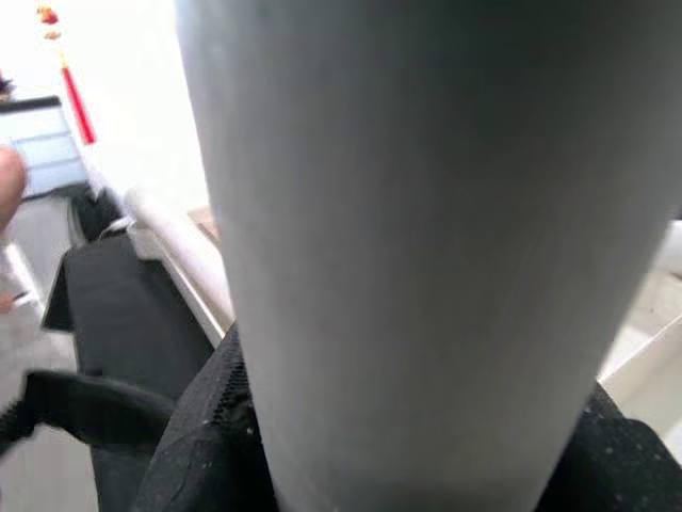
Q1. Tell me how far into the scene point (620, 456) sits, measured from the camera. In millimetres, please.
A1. Around 62 mm.

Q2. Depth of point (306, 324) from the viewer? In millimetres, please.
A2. Around 56 mm.

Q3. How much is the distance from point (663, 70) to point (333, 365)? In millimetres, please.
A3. Around 49 mm.

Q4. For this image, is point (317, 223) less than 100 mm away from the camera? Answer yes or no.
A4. Yes.

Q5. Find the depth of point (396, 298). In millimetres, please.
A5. Around 52 mm.

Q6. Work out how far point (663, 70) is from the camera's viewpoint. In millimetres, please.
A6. Around 43 mm.

